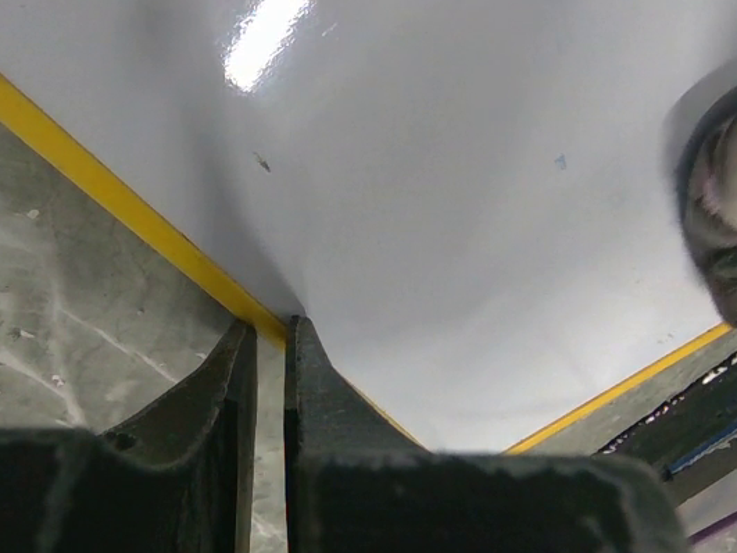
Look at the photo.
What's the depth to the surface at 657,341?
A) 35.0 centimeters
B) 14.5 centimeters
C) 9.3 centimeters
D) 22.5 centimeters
D
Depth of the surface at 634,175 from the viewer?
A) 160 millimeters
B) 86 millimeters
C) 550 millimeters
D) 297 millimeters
A
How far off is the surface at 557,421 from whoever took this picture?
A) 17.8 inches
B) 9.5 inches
B
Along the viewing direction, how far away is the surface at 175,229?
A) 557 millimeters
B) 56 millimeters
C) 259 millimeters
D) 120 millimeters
D
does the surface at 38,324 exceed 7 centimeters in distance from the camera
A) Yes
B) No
A
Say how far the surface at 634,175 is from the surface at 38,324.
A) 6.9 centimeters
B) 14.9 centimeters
B
